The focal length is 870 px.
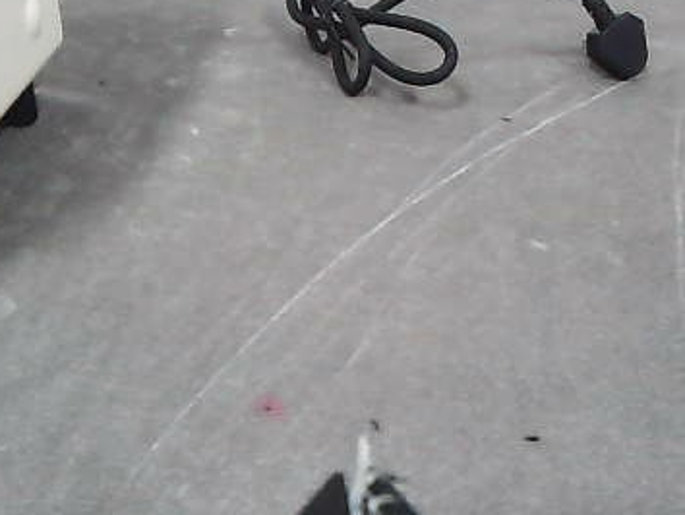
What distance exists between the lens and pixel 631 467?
0.902 feet

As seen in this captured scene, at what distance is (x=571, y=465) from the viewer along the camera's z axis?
275 millimetres

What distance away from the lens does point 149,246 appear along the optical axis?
1.195ft

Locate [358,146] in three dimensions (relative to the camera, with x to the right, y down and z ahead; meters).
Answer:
(0.008, -0.056, 0.447)

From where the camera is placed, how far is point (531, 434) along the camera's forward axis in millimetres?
285

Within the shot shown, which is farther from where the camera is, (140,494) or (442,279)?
(442,279)

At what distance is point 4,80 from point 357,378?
0.682 ft

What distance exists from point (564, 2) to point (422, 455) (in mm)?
456

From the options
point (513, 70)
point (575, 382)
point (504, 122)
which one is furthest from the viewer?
point (513, 70)

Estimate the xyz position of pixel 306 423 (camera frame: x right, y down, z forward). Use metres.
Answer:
(-0.012, 0.055, 0.285)

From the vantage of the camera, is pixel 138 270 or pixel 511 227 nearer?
pixel 138 270

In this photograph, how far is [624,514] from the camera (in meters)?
0.259

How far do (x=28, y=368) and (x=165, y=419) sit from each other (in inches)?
2.15

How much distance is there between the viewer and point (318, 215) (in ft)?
1.285

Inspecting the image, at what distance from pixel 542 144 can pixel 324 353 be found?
20.5cm

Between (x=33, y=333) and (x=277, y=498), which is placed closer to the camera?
(x=277, y=498)

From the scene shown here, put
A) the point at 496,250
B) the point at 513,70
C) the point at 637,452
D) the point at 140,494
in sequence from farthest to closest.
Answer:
the point at 513,70 → the point at 496,250 → the point at 637,452 → the point at 140,494

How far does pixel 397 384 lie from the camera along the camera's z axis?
0.303 meters

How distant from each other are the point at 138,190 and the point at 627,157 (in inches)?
9.63

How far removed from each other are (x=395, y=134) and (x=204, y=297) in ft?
0.550

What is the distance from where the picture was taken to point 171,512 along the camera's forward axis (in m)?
0.252

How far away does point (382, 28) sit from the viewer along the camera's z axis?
0.570m

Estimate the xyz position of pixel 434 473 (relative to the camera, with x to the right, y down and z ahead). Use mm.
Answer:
(29, 68, 269)
